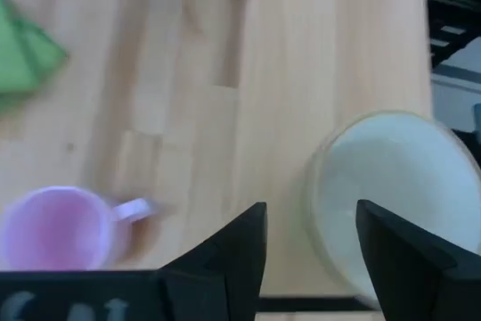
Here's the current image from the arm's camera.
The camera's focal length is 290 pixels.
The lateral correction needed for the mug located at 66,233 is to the left.
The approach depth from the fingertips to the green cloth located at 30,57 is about 251 millimetres.
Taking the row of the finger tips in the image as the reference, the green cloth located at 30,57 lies above it.
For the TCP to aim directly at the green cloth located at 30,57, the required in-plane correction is 301 millimetres left and 58 millimetres up.
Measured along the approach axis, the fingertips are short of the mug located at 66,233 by 176 millimetres.
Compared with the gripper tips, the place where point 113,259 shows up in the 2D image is lower.
